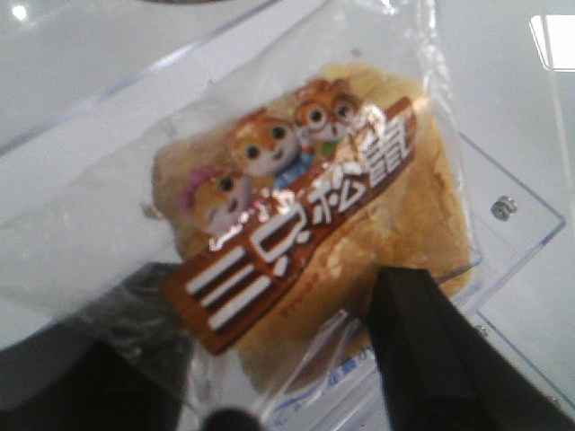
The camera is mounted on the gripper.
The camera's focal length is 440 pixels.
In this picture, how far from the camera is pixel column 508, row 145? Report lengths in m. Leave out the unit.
0.317
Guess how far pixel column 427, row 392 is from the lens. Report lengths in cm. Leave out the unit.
7.0
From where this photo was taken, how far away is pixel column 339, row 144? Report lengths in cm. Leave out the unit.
10.0
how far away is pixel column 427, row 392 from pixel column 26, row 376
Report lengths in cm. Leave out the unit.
6.1
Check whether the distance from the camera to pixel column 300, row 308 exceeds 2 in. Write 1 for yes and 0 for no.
1
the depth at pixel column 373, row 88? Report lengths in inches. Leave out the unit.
4.3
